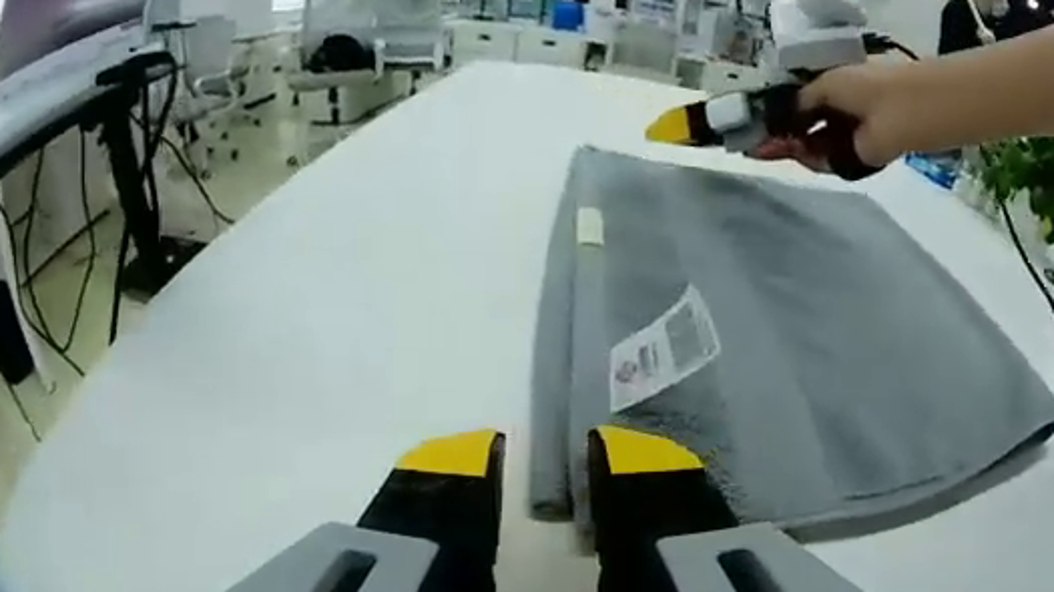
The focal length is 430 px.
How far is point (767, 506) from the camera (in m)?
0.109
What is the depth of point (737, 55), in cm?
312.2
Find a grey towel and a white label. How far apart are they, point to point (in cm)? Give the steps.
Grey towel: at (862, 390), depth ≈ 15.7 cm
White label: at (669, 350), depth ≈ 14.1 cm
Gap across the image ≈ 11.0 cm
Depth gap = 15.7 - 14.1 = 1.6 cm
Straight-line distance = √(gap across the image² + depth gap²) = √(11.0² + 1.6²) = 11.1 cm
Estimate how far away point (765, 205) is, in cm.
33.5
